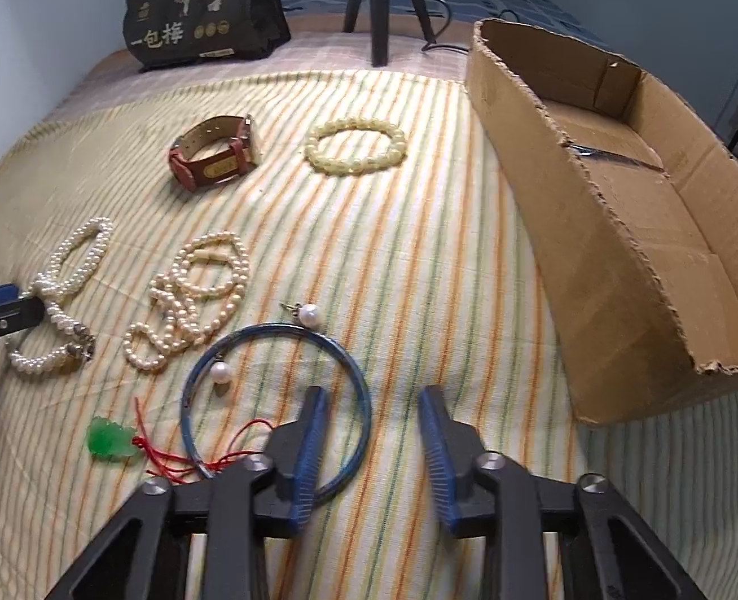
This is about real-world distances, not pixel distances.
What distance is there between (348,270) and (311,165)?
0.077 metres

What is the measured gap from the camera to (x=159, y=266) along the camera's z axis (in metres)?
0.149

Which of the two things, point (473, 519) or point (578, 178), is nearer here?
point (473, 519)

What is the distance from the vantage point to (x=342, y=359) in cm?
12.4

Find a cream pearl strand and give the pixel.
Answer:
(194, 299)

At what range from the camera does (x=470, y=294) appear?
0.137 m

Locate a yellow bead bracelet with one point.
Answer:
(356, 146)

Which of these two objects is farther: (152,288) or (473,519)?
(152,288)

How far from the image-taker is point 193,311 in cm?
13.5

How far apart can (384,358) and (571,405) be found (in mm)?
75

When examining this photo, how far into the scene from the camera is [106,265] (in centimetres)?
15.1

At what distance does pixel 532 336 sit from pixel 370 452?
7.7 centimetres

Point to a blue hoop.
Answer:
[280, 327]

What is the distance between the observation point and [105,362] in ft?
0.407

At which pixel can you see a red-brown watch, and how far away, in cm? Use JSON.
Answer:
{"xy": [217, 157], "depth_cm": 16.4}

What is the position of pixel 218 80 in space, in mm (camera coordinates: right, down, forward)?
(-145, -212, 264)

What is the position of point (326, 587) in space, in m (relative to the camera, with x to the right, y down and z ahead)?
(-0.014, 0.093, 0.083)

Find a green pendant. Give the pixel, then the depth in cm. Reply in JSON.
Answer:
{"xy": [110, 439], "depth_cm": 10.4}

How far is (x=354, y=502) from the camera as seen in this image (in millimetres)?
99

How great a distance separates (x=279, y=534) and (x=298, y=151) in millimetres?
190

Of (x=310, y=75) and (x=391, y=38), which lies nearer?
(x=310, y=75)

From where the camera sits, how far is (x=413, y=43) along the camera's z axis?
1.003 ft

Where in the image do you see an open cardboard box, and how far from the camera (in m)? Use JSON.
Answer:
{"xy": [578, 270], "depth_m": 0.100}
